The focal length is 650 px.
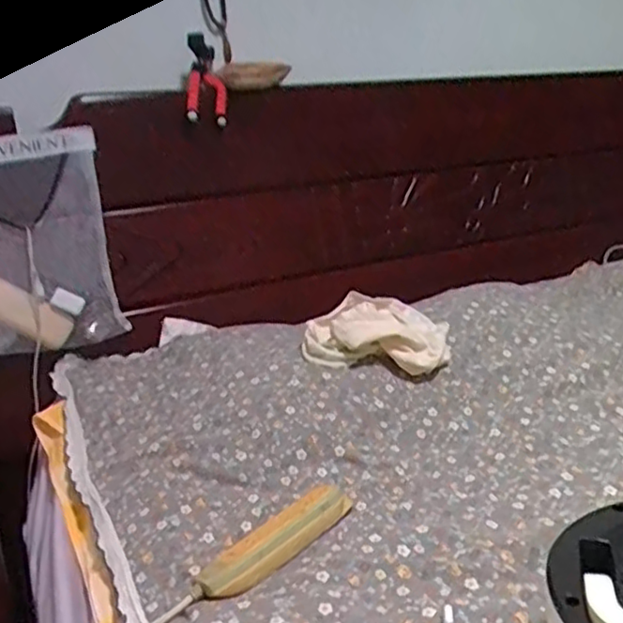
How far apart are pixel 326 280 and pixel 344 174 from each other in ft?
0.83

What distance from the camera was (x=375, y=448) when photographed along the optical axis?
0.81m

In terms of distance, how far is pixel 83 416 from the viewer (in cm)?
95.8

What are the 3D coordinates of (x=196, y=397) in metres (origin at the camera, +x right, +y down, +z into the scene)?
(-0.163, 0.122, 0.926)

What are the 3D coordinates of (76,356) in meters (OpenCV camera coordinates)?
(-0.391, 0.074, 1.083)

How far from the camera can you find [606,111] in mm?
1754

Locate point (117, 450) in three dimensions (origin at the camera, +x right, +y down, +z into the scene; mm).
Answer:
(-261, 188, 879)

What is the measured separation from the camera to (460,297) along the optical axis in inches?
43.30

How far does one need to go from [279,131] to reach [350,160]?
0.23 metres

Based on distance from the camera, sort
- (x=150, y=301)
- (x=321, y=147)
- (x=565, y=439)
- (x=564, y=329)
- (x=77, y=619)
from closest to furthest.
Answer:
1. (x=77, y=619)
2. (x=565, y=439)
3. (x=564, y=329)
4. (x=150, y=301)
5. (x=321, y=147)

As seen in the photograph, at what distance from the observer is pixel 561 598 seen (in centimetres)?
37.5

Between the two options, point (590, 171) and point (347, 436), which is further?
point (590, 171)

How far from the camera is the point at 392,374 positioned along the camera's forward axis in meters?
0.91

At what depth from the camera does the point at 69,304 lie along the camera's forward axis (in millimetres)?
1062

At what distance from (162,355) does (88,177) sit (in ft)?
1.09

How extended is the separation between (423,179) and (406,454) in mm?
741

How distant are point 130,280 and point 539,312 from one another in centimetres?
67.5

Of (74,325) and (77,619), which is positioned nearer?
(77,619)

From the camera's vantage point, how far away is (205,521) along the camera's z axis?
2.385 ft

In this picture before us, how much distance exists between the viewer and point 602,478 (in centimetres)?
71.5

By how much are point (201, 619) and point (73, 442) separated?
1.425 ft

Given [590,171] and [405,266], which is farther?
[590,171]

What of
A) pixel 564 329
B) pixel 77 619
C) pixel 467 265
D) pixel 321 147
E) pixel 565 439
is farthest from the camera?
pixel 467 265
